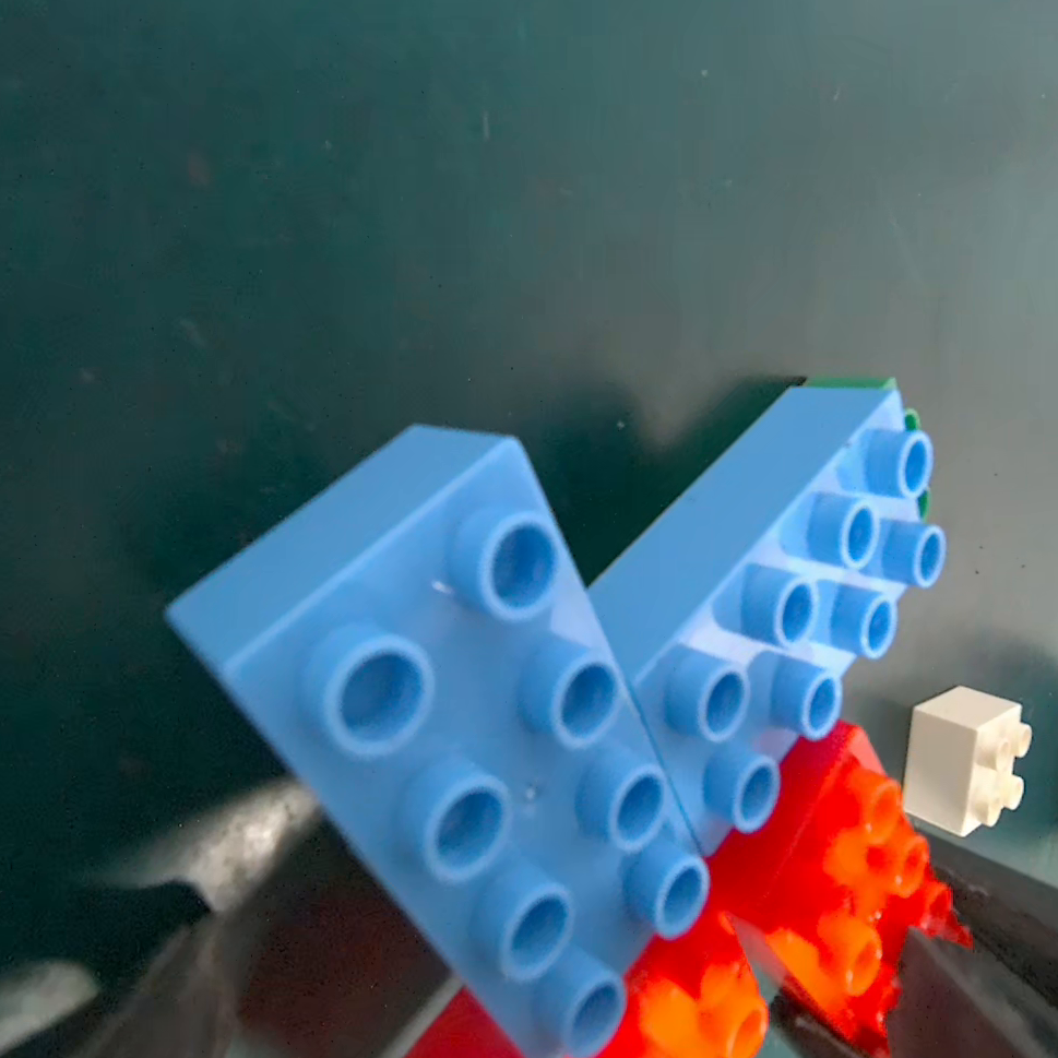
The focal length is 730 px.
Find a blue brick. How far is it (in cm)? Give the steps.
Position in the image: (394, 628)
Endpoints: (354, 851), (607, 646)
Apparent size = √((607 − 354)² + (851 − 646)²) = 326 px
Physical size ≈ 2.8 cm
Distance from the camera = focal length × physical size ÷ apparent size = 730 × 2.8 ÷ 326 = 6.3 cm
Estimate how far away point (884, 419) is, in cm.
11.8
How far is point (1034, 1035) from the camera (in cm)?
7.2
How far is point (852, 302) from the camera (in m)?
0.164
